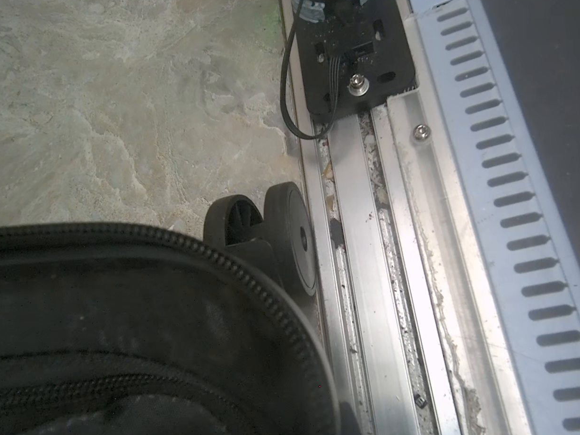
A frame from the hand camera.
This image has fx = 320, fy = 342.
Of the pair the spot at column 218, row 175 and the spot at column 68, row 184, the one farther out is the spot at column 68, row 184.
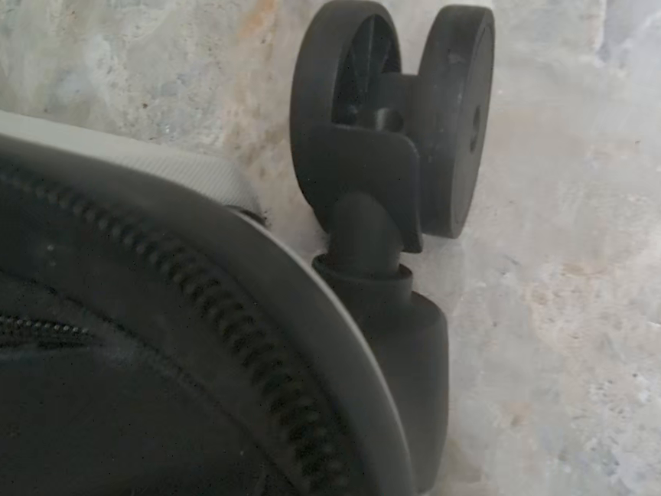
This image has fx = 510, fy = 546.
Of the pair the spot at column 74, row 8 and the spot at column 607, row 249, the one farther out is the spot at column 74, row 8.
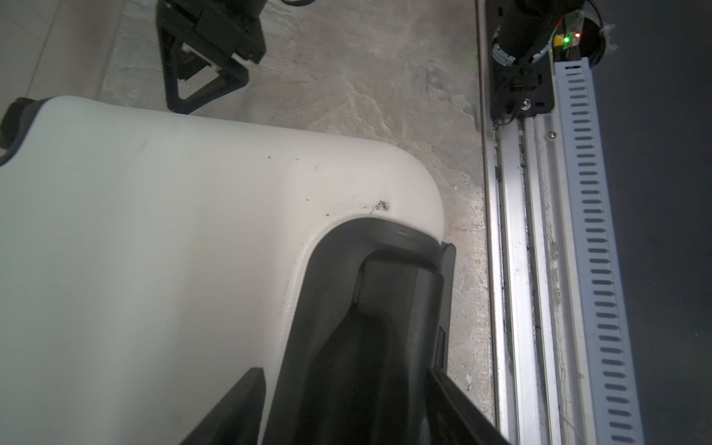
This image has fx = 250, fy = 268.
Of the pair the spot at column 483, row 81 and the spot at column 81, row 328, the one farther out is the spot at column 483, row 81.
